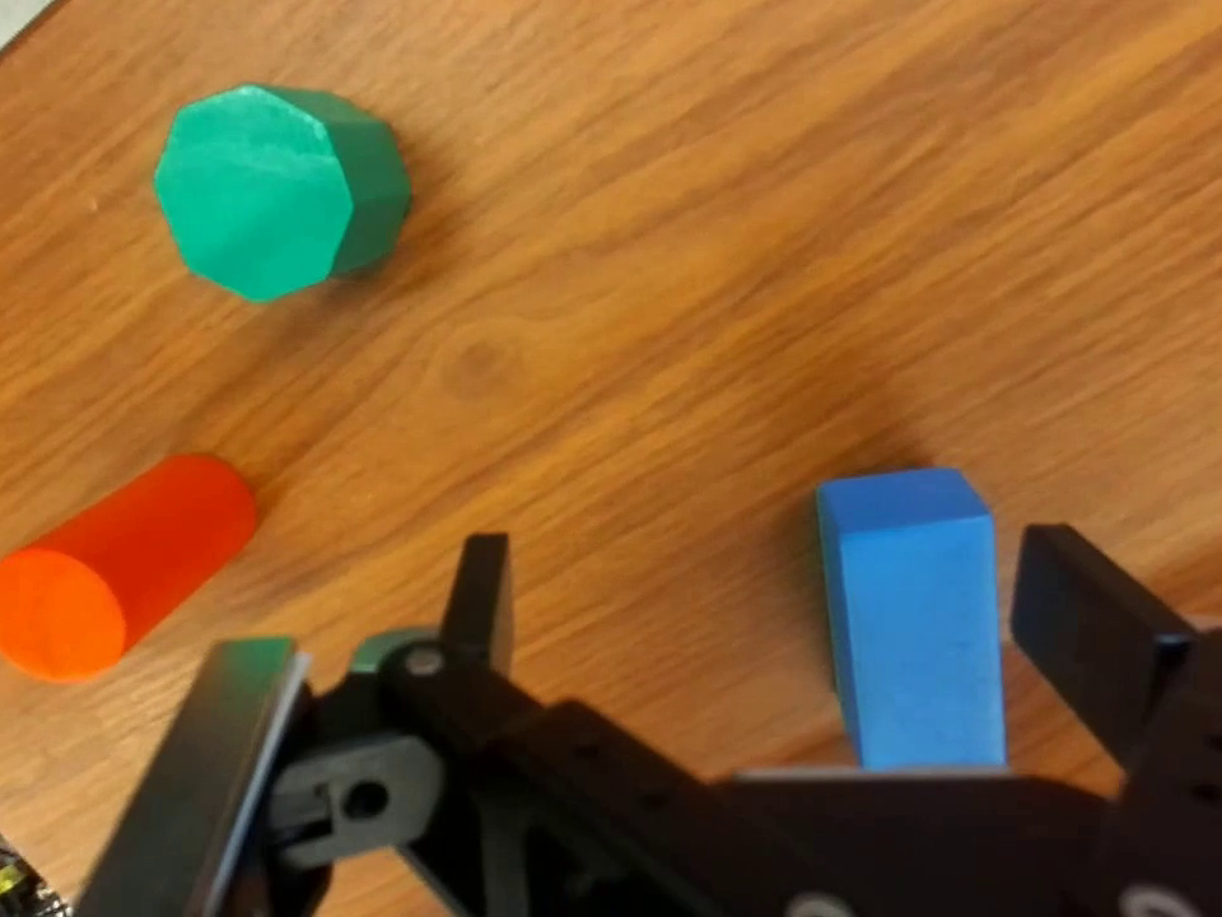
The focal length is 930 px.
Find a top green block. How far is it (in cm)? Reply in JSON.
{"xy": [284, 186], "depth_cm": 17.4}
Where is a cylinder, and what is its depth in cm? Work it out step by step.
Position in the image: (80, 594)
Endpoints: (86, 509), (156, 625)
Size in the image = sqrt((156 - 86)^2 + (625 - 509)^2) = 135 px
Real size: about 2.9 cm
Distance from the camera = focal length * real size / size in the image = 930 * 2.9 / 135 = 20.0 cm
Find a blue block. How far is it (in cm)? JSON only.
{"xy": [906, 524], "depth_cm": 18.1}
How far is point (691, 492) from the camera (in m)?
0.228
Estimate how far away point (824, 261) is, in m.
0.208
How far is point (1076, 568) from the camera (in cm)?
14.2
